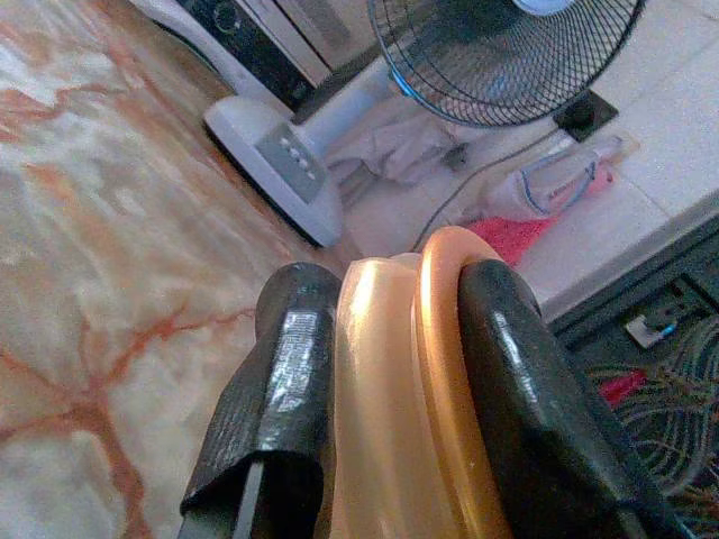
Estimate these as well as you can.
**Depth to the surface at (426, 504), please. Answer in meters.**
0.063 meters

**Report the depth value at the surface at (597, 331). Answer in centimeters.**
77.8 centimeters

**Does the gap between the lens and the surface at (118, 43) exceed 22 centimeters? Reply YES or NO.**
YES

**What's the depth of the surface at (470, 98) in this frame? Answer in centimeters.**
58.9 centimeters

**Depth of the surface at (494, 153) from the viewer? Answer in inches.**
34.5 inches

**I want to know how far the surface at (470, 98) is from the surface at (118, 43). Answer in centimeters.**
41.1 centimeters

